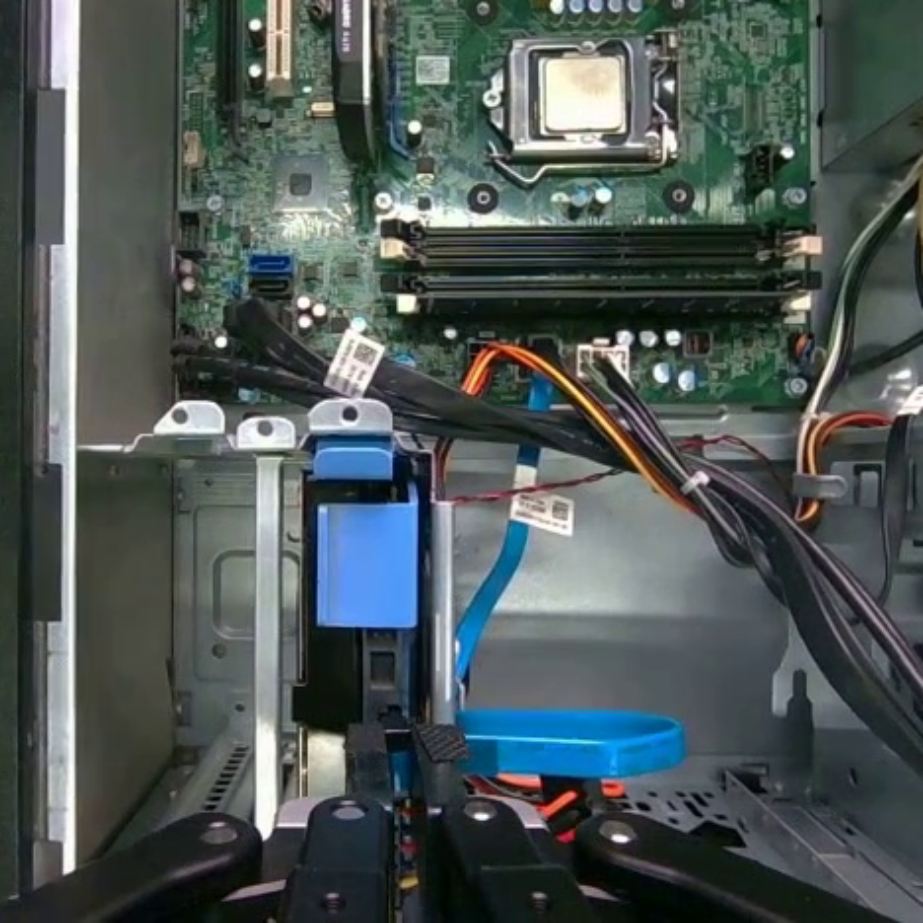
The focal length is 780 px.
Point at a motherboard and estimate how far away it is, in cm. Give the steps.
Location: (440, 164)
Edge pixels: (180, 192), (811, 192)
Size in the image = 811 − 180 = 631 px
Real size ≈ 24.7 cm
Depth = focal length × real size / size in the image = 780 × 24.7 / 631 = 30.5 cm
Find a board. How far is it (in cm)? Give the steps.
Location: (279, 192)
Edge pixels: (182, 179), (809, 192)
Size in the image = √((809 − 182)² + (192 − 179)²) = 627 px
Real size ≈ 24.5 cm
Depth = focal length × real size / size in the image = 780 × 24.5 / 627 = 30.5 cm
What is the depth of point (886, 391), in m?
0.303
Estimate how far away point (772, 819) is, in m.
0.268
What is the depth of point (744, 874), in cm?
9.5
